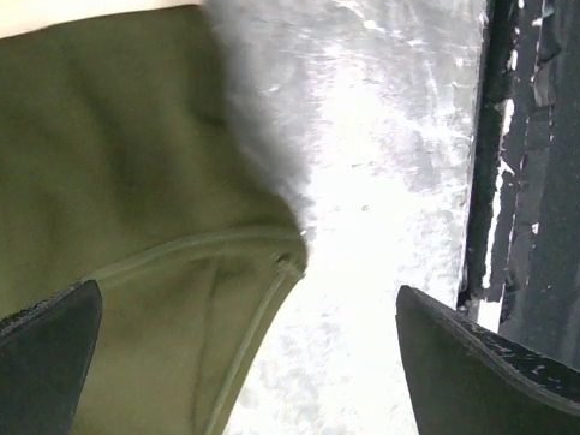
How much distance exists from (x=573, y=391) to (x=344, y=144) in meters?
0.120

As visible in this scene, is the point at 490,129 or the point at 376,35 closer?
the point at 376,35

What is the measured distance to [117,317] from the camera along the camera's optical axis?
18.6cm

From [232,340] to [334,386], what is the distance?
0.053m

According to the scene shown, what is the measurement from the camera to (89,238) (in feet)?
0.559

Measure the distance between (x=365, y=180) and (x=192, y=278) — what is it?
0.235 ft

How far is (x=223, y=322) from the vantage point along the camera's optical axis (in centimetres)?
19.8

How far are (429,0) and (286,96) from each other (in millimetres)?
55

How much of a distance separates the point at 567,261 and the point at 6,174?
216 mm

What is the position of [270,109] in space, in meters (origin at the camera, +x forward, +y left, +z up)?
(0.173, 0.007, 0.035)

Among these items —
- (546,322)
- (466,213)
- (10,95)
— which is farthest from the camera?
(546,322)

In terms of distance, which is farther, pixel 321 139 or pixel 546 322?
pixel 546 322

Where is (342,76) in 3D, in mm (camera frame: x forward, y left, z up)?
(174, -17, 46)

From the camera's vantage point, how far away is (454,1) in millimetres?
172

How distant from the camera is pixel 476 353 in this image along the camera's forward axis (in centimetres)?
9.4

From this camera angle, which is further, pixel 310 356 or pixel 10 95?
pixel 310 356

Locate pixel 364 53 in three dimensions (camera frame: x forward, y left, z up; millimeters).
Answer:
(172, -24, 53)

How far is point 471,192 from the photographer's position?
20.0 cm

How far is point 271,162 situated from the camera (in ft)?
0.589

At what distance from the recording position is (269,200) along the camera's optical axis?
0.604 ft

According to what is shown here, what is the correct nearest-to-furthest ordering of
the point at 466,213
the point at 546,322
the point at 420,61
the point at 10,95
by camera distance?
the point at 10,95
the point at 420,61
the point at 466,213
the point at 546,322

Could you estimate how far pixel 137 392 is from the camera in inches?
7.95

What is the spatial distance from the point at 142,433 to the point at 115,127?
0.127 m
